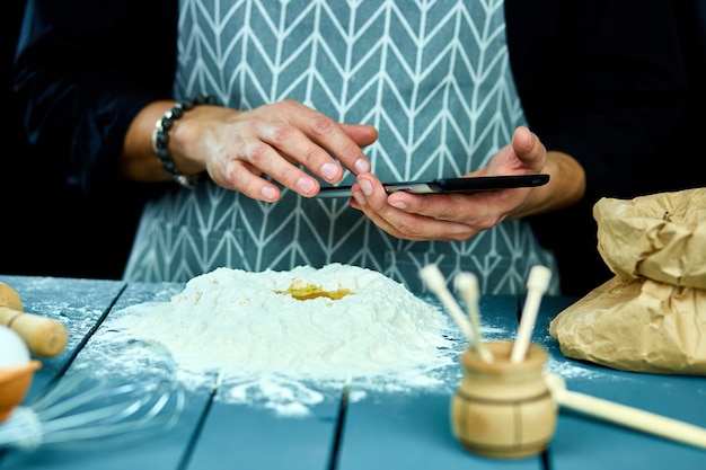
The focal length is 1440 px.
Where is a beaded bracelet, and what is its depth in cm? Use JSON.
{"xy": [165, 136], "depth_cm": 137.0}
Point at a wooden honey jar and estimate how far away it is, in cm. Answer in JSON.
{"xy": [503, 404], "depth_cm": 85.6}
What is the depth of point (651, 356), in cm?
101.5
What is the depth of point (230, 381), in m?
0.991
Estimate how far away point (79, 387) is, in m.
0.978
